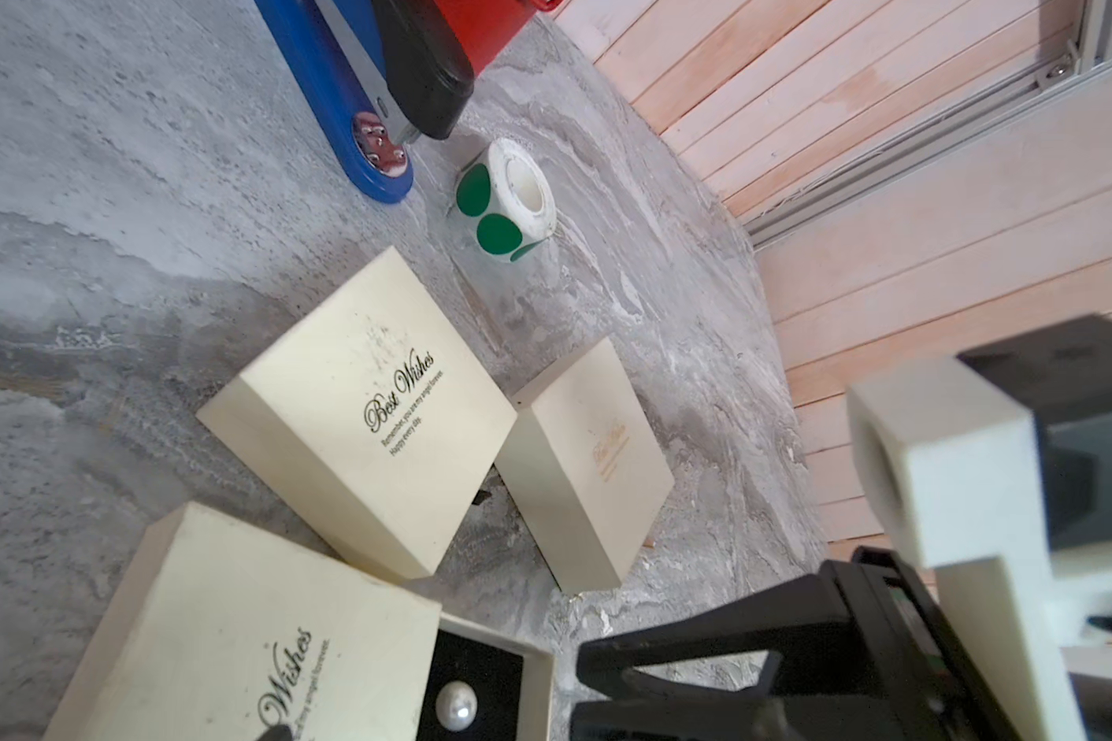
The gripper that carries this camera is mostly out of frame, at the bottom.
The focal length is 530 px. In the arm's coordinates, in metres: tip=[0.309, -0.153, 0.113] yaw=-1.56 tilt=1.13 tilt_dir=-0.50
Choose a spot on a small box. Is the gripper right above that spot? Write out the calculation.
Small box: at (581, 464)
Spot straight below the gripper: (345, 729)
Error right in the image ~ 0.103 m
Error up in the image ~ 0.098 m
Image right, in the arm's axes = (cos(yaw), sin(yaw)) = (cos(-1.56), sin(-1.56)) = (0.011, -1.000)
Image up, in the arm's axes = (-sin(yaw), cos(yaw)) = (1.000, 0.011)
Move = error right * image right + error up * image up = 0.103 * (0.011, -1.000) + 0.098 * (1.000, 0.011) = (0.099, -0.102) m
New position = tip + move = (0.309, -0.153) + (0.099, -0.102) = (0.408, -0.255) m
Length of the move = sqrt(0.099**2 + (-0.102)**2) = 0.142 m
Lined up (within 0.02 m)? 0.142 >= 0.02, so no
